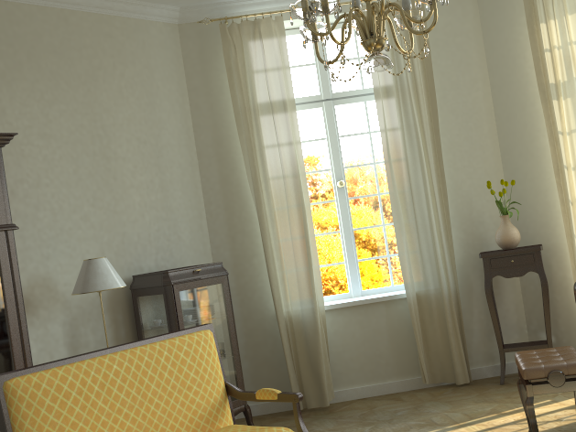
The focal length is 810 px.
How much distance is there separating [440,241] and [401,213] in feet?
1.36

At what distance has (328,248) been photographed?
7481 mm

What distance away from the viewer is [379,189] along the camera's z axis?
7.53 metres

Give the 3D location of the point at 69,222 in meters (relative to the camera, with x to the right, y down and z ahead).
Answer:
(-1.63, 0.05, 6.06)

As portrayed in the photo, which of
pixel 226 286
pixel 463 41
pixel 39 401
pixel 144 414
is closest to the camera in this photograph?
pixel 39 401

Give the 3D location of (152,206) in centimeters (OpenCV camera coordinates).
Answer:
(-111, -8, 667)

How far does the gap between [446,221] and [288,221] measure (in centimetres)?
138

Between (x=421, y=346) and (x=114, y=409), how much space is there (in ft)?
12.3

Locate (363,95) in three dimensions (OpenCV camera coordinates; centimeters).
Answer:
(70, -112, 758)

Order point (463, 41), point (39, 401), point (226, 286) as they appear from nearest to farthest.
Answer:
point (39, 401) < point (226, 286) < point (463, 41)

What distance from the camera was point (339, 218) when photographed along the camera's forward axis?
295 inches

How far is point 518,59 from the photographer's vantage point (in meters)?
7.12

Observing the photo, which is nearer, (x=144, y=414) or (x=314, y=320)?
(x=144, y=414)

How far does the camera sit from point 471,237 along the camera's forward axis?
725 cm

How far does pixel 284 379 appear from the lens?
709 centimetres

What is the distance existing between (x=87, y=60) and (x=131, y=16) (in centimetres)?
64

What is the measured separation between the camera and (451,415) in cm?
603

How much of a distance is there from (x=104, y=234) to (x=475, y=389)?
3.31 metres

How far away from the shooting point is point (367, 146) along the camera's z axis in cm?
754

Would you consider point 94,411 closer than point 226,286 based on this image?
Yes

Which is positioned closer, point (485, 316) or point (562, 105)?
point (562, 105)

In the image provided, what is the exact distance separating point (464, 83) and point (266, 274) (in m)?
2.47

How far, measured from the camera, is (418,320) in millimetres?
7043
